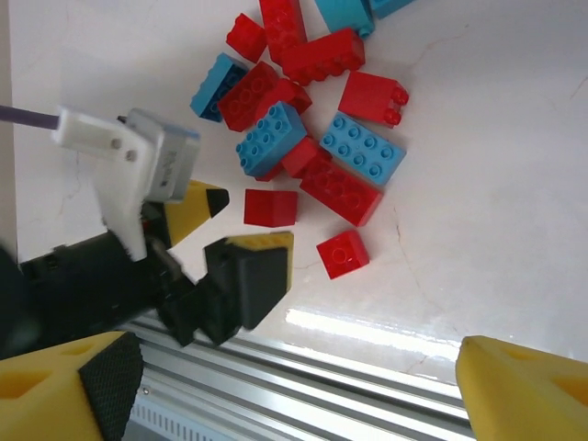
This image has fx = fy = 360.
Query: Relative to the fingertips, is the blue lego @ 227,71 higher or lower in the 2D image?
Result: higher
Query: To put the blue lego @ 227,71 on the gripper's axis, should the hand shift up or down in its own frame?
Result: up
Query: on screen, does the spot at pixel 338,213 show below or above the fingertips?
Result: above
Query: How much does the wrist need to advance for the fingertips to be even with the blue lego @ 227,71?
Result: around 0.297 m
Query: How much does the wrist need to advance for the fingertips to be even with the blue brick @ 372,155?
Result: around 0.209 m
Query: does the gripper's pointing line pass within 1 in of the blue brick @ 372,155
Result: no
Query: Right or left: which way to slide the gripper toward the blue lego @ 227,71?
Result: left
